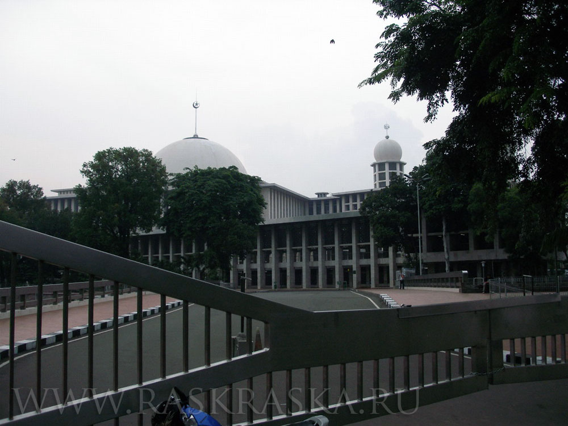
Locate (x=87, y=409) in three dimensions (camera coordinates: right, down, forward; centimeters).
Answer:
(-99, 99, 252)

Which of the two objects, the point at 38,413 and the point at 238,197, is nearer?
the point at 38,413

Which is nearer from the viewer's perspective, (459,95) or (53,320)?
(53,320)

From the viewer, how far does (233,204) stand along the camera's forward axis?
3956cm

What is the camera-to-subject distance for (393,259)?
51.9 m

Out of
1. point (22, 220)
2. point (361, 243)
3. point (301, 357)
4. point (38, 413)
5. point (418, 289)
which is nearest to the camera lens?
point (38, 413)

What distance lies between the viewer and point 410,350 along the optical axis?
143 inches

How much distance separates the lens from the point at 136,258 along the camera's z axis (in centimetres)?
3834

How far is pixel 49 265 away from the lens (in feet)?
8.08

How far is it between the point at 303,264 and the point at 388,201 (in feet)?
59.7

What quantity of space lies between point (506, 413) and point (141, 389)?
9.05 ft

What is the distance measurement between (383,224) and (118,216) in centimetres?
2149

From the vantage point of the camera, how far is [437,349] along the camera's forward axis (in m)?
3.82

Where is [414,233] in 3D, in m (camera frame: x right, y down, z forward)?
(11.82, 1.82, 44.97)

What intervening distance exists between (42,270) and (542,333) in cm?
405

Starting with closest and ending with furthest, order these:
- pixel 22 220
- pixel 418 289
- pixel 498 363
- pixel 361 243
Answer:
pixel 498 363 < pixel 418 289 < pixel 22 220 < pixel 361 243

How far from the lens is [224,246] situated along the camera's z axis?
38.5 metres

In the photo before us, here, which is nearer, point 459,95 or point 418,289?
point 459,95

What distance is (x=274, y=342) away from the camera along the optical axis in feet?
10.2

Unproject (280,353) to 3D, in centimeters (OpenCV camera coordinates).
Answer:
(-2, 88, 312)

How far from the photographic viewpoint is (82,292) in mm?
2643

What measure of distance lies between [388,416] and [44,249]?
2652 millimetres

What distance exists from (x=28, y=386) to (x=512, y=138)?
7.35 meters
